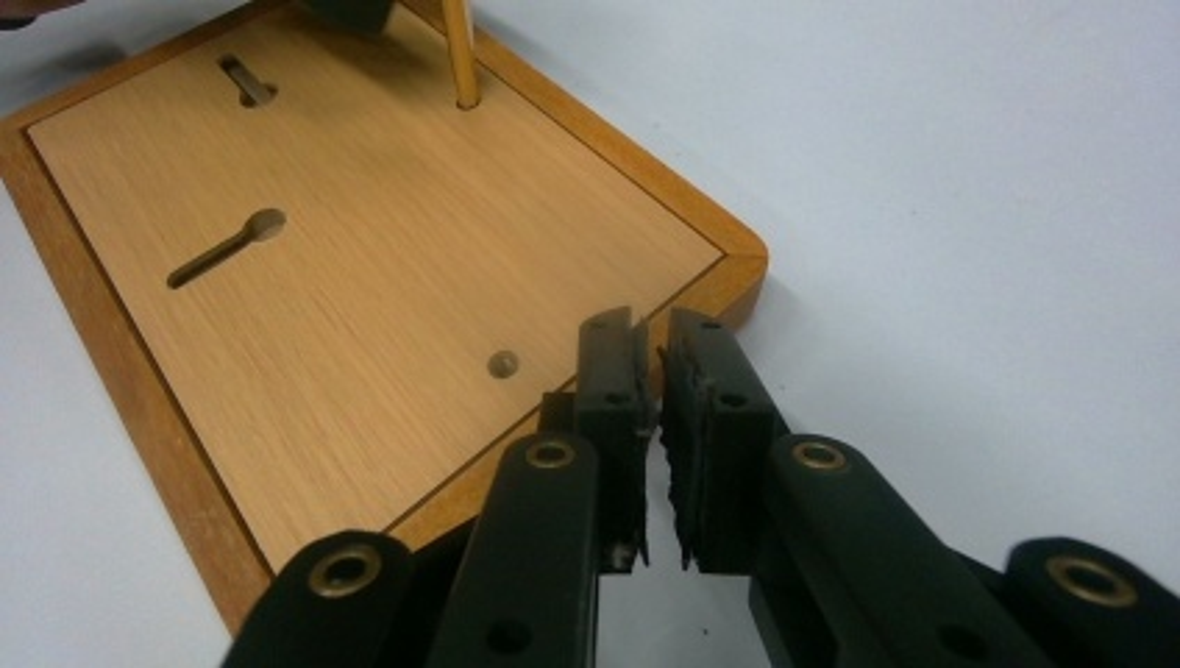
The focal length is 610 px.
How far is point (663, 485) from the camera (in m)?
0.107
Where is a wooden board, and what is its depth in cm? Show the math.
Location: (488, 221)
Opposite edges: (110, 383), (613, 132)
Size in pixels = √((613 - 110)² + (383 - 132)²) = 562 px
Actual size ≈ 11.9 cm
Distance = focal length × actual size / size in pixels = 610 × 11.9 / 562 = 12.9 cm
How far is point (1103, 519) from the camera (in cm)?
11.5
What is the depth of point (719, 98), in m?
0.180
